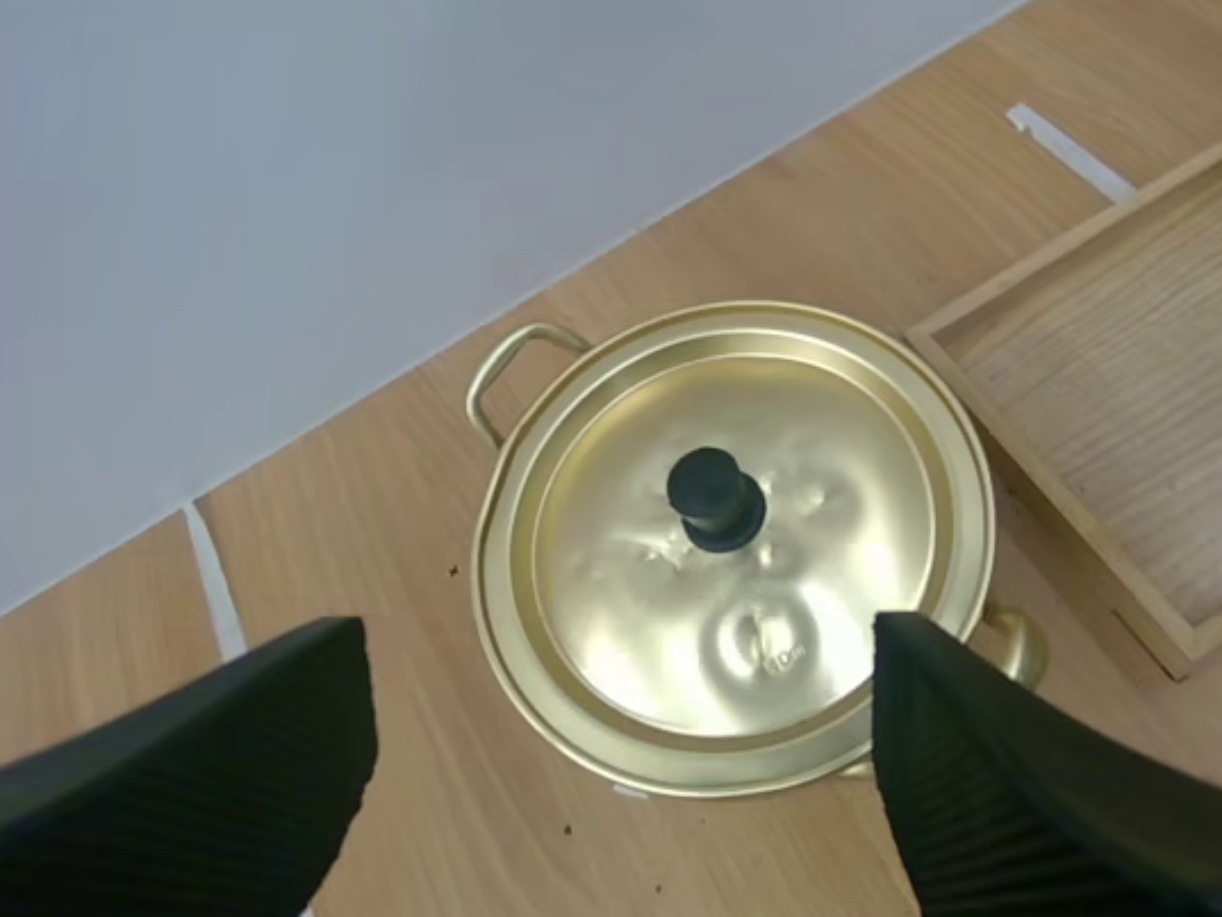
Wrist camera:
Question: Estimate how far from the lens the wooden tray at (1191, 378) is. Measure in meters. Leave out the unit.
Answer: 0.339

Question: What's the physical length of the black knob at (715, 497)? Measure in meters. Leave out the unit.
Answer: 0.034

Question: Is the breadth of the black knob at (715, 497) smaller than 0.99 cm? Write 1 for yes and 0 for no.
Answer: 0

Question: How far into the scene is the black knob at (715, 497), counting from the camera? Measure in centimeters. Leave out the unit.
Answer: 26.0

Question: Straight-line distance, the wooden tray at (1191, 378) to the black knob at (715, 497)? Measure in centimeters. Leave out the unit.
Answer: 20.3

